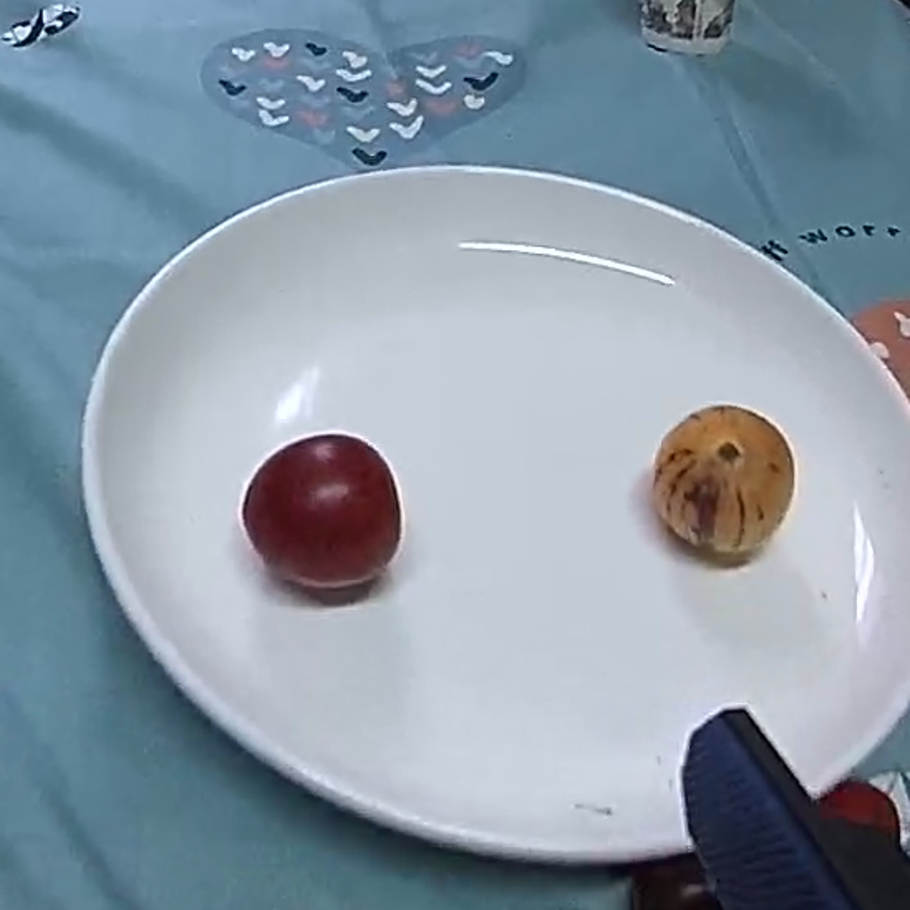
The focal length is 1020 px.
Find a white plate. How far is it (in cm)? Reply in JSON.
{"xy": [150, 547], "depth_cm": 25.8}
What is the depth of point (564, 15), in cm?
54.6
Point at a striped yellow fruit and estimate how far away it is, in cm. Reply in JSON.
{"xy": [725, 484], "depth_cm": 26.2}
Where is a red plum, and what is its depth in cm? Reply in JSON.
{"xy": [320, 511], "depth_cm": 24.5}
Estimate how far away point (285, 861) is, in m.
0.221
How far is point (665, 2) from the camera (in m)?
0.518
